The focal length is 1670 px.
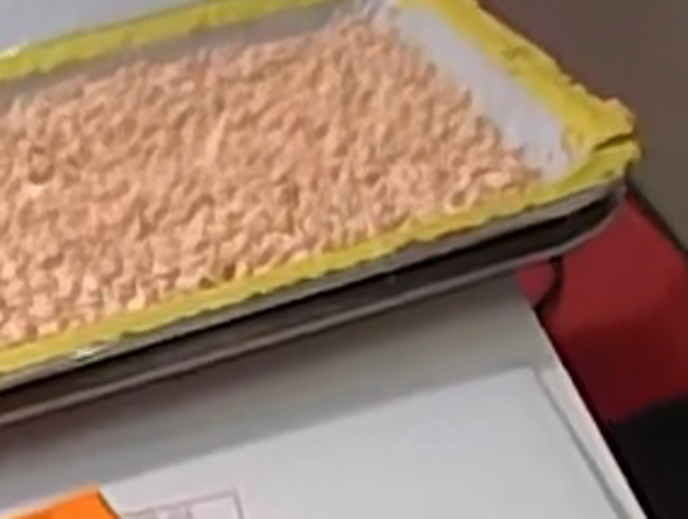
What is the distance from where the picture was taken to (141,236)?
47.7 cm

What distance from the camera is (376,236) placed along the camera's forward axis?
45.4cm

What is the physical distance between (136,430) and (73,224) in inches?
3.19

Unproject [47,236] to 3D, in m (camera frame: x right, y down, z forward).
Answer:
(-0.085, -0.007, 0.476)

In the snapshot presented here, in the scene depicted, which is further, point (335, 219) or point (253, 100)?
point (253, 100)

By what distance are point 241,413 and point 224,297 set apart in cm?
3.1

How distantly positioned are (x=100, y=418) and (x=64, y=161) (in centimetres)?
12.0

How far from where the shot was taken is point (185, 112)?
0.540 metres

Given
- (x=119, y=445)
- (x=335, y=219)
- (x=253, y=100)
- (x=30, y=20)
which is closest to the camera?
(x=119, y=445)

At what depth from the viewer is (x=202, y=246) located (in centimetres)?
46.6

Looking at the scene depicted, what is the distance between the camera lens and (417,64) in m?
0.546

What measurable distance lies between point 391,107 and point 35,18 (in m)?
0.273

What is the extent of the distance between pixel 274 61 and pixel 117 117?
0.061 m

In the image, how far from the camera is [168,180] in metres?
0.504

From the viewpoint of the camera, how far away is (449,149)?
1.624 feet

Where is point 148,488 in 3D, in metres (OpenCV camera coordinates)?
(-0.048, 0.057, 0.409)

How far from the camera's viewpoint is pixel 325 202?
48.0 cm

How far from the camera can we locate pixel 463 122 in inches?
20.12

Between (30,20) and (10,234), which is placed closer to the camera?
(10,234)

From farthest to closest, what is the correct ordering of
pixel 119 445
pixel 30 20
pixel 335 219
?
pixel 30 20, pixel 335 219, pixel 119 445

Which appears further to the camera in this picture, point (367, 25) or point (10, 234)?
point (367, 25)

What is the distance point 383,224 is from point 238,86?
0.112 meters

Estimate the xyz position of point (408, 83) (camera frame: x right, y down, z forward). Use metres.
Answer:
(0.020, -0.055, 0.533)
